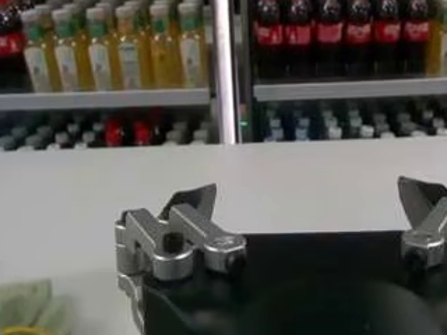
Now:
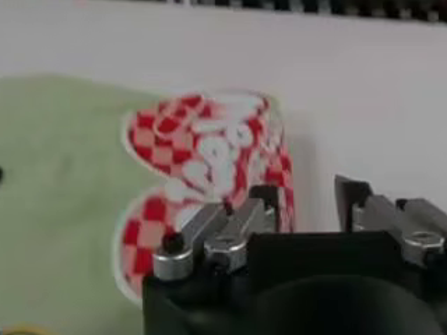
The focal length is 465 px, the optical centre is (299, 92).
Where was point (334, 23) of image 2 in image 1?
[379, 143]
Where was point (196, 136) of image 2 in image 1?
hidden
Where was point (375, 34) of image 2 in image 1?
[414, 149]
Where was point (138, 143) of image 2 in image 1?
hidden
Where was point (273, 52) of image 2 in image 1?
[337, 175]
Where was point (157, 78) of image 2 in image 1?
[256, 208]
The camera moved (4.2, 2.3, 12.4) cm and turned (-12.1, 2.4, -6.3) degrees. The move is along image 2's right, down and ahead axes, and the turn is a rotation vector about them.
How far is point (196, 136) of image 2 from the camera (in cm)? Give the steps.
Match in image 1: hidden, so can't triangulate
Depth ~ 26.5 cm
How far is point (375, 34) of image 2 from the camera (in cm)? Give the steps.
Match in image 1: (414, 149)
Lens distortion: small
Without the rotation = (414, 149) rotated by (12.1, -2.4, 6.3) degrees = (391, 62)
Shift in y = 62 - 34 = 28 px
Pixels from centre = 62 - 92 = -30 px
Depth = (focal length * move down - pixels from centre * move ahead) / shift = (465 * 2.3 - (-30) * 12.4) / 28 = (1069.5 - (-372)) / 28 = 1441.5 / 28 = 51.5 cm
